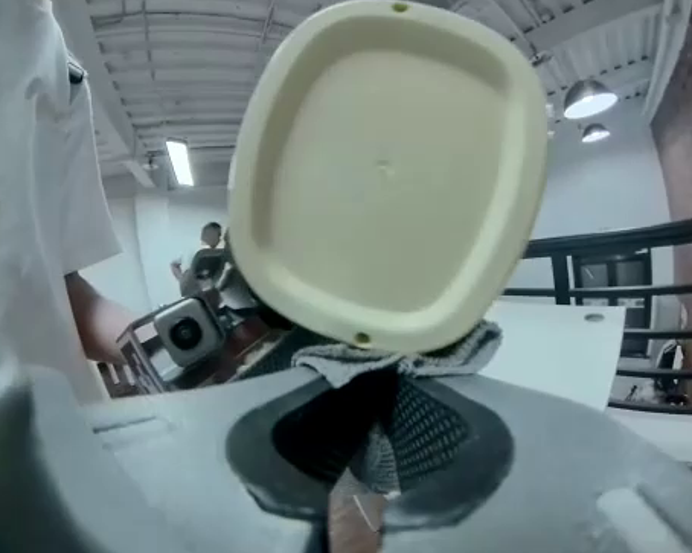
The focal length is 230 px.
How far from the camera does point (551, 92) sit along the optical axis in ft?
6.982

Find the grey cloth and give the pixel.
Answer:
(400, 361)

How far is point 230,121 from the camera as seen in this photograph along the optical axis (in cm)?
247.2

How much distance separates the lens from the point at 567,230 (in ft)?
12.323

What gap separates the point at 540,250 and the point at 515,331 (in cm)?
41.6

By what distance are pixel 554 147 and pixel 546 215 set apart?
5.419ft

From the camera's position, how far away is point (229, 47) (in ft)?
4.411

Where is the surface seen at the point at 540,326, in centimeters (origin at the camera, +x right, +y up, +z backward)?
(58.1, -17.6, -55.9)

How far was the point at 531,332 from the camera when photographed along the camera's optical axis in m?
0.553

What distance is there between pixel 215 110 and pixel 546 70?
14.689 ft

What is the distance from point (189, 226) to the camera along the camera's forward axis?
3517 millimetres

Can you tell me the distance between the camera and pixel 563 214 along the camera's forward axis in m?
3.735

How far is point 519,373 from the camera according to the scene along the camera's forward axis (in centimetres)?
42.1

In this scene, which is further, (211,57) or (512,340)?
(211,57)

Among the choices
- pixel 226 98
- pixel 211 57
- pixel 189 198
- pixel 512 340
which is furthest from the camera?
pixel 189 198

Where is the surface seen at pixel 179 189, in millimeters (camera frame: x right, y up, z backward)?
(-2846, 1340, -3316)

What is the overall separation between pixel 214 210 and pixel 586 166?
7.555 meters

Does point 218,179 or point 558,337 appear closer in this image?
point 558,337
